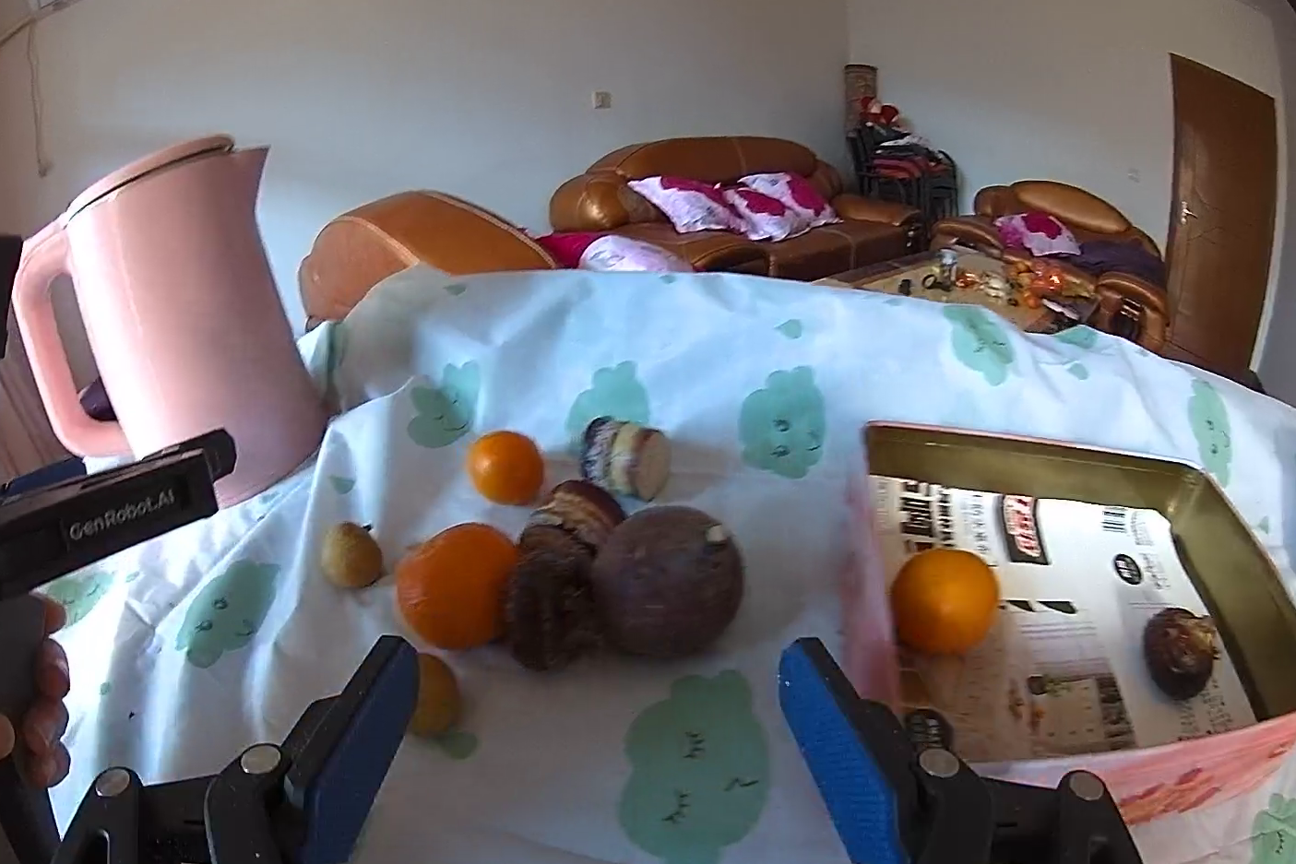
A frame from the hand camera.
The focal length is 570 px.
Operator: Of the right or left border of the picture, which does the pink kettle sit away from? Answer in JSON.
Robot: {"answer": "right"}
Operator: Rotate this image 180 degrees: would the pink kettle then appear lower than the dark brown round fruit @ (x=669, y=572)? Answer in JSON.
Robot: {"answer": "yes"}
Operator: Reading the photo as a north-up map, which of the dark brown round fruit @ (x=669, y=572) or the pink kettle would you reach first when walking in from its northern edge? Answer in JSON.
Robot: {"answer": "the pink kettle"}
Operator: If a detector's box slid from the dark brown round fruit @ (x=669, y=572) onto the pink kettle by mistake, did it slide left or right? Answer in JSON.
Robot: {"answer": "left"}
